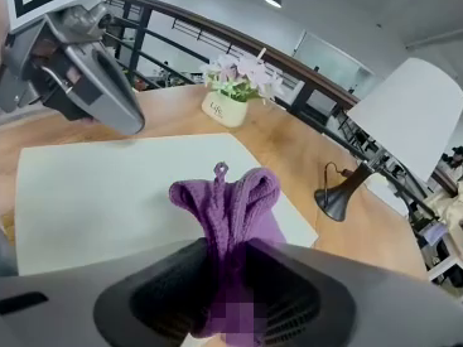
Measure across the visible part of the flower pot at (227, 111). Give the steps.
True size ≈ 12.0 cm
Edges: (204, 102), (244, 117)
Size in pixels = √((244 − 204)² + (117 − 102)²) = 43 px
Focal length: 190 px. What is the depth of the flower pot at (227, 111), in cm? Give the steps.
Depth = focal length × true size / size in pixels = 190 × 12.0 / 43 = 53.0 cm
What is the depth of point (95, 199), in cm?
16.1
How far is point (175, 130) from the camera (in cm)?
41.6
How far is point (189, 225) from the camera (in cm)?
18.9
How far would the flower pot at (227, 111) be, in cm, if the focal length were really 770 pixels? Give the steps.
Depth = focal length × true size / size in pixels = 770 × 12.0 / 43 = 214.9 cm
